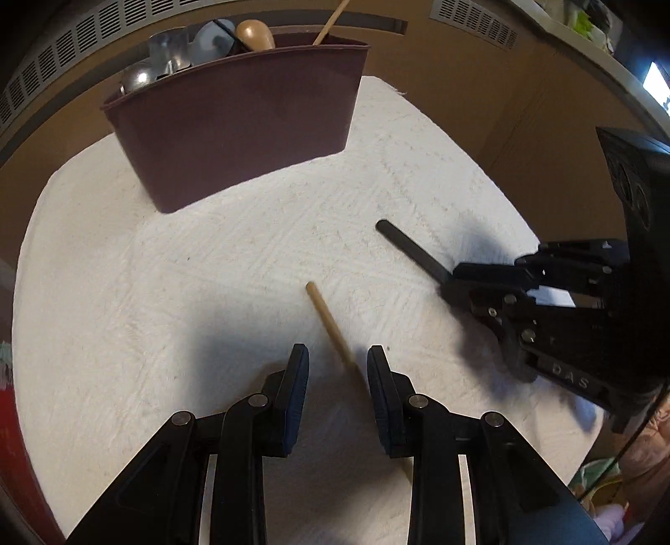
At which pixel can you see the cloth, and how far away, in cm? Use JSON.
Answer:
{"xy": [126, 293], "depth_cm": 13.4}

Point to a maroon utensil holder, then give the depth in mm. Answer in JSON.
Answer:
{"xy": [251, 125], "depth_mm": 146}

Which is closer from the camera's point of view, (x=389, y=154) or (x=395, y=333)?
(x=395, y=333)

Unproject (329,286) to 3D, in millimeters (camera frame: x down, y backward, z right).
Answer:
(2, -155, -4)

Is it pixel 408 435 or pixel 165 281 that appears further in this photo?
pixel 165 281

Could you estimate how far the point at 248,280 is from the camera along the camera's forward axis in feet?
0.495

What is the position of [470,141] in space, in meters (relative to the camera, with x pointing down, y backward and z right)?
(-0.411, -0.586, 0.387)

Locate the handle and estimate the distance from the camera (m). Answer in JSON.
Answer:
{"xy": [406, 245], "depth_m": 0.173}

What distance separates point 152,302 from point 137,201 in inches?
4.13

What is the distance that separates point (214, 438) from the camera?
58 millimetres

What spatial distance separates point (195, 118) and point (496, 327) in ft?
0.766

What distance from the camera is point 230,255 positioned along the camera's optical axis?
0.514ft

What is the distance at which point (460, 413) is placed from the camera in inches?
5.05

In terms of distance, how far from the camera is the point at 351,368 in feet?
0.444

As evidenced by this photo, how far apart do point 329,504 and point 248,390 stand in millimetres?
78

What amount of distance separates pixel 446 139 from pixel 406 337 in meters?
0.252

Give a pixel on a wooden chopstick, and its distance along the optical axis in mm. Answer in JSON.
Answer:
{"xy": [331, 323], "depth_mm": 145}

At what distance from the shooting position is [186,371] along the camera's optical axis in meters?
0.122

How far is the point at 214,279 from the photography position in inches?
5.82

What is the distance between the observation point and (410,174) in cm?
21.2

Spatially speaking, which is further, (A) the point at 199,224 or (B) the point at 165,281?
(A) the point at 199,224
